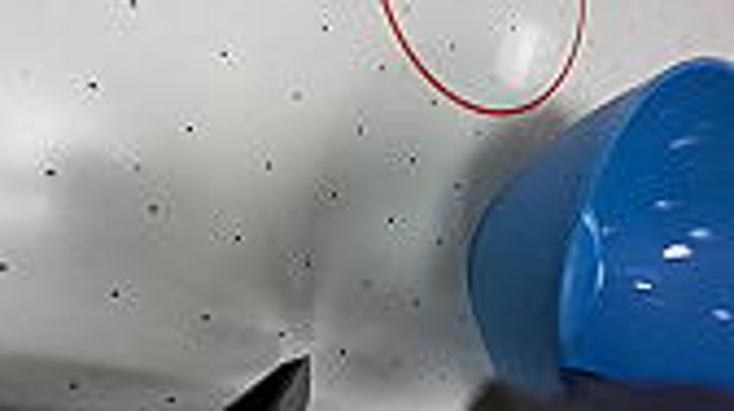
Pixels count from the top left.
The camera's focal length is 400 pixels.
measured depth of the spot at (x=321, y=343) (centimetres): 14.2
proximity winner the spot at (x=377, y=50) vs the blue bowl at pixel (x=622, y=242): spot at (x=377, y=50)
the spot at (x=530, y=264) camera depth (centimetres): 11.3
real distance the blue bowl at pixel (x=622, y=242) to the spot at (x=347, y=102) (centimetres): 16.2
